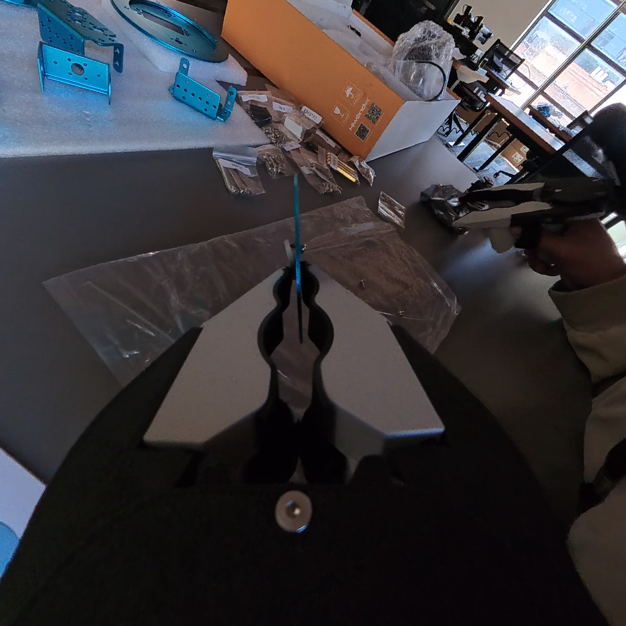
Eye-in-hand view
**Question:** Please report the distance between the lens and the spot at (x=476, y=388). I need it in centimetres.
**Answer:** 28.0

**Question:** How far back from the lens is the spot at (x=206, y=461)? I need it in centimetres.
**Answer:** 6.1

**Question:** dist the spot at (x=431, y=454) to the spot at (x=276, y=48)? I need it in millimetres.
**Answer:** 506

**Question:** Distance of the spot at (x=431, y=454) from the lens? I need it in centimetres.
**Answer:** 6.5

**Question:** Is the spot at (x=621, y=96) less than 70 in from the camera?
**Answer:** no

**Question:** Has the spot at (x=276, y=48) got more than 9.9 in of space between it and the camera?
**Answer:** yes

